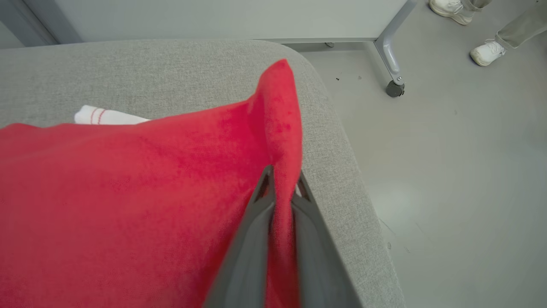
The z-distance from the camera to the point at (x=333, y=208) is 7.5 inches.
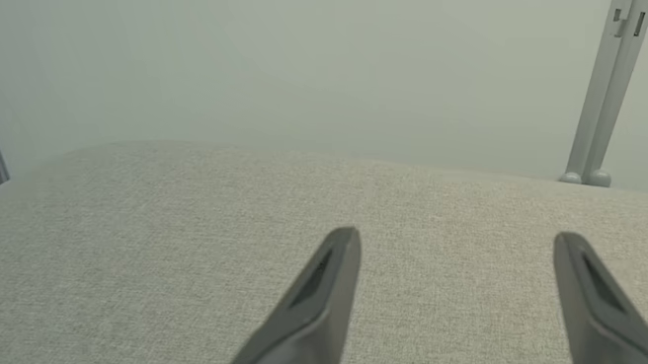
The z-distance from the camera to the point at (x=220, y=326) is 10.7 inches.
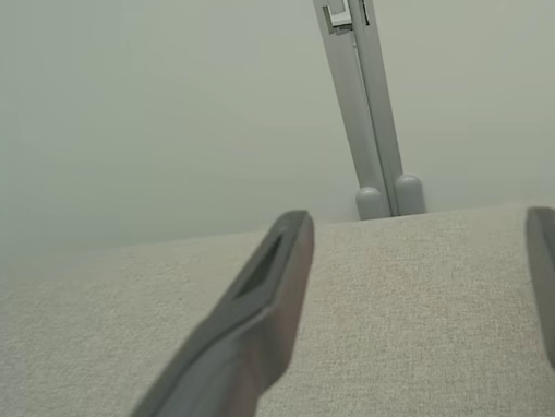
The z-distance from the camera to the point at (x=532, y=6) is 23.5 inches.
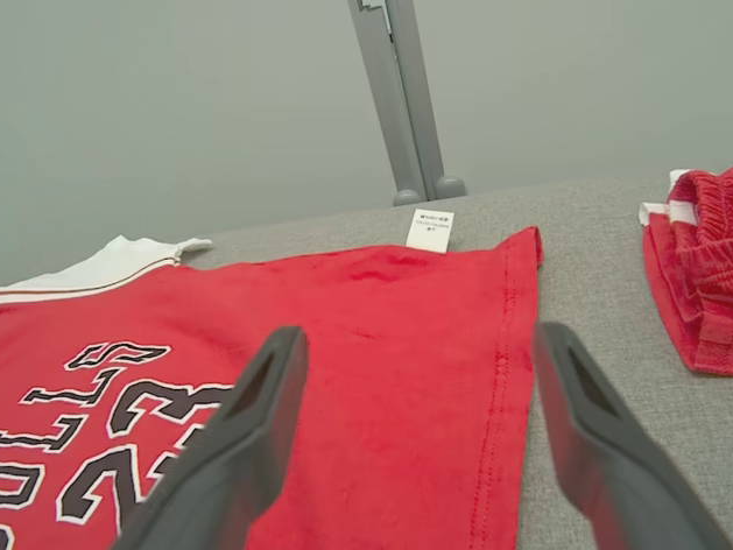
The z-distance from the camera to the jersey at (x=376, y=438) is 9.5 inches.
